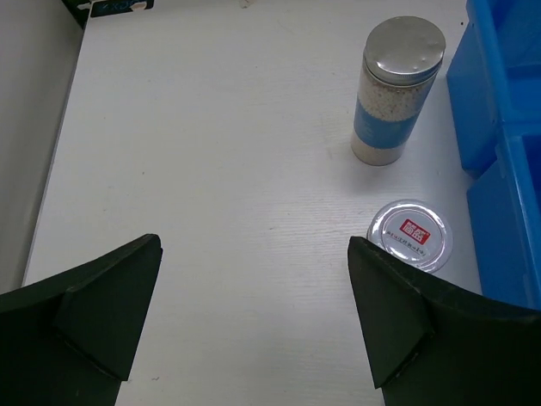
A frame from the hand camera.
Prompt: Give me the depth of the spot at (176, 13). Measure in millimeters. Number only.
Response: 517

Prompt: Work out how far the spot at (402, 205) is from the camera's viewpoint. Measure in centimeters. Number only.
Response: 26.8

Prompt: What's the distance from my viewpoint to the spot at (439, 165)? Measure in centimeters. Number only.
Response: 37.2

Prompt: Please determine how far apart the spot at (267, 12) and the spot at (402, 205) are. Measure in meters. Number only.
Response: 0.370

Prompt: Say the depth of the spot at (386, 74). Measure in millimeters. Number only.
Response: 252

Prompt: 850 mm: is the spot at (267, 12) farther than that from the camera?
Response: no

